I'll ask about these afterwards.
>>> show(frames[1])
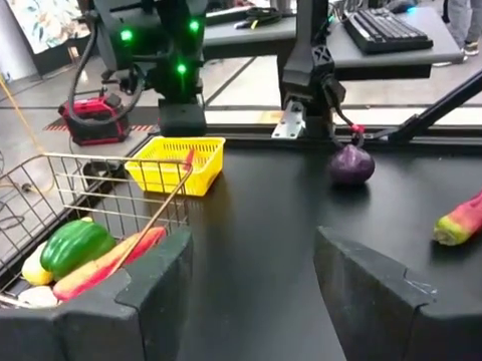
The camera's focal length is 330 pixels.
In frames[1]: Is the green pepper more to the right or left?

left

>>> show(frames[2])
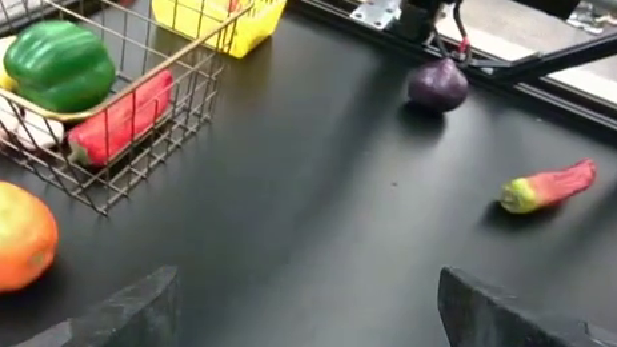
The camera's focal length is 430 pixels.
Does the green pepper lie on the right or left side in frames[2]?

left

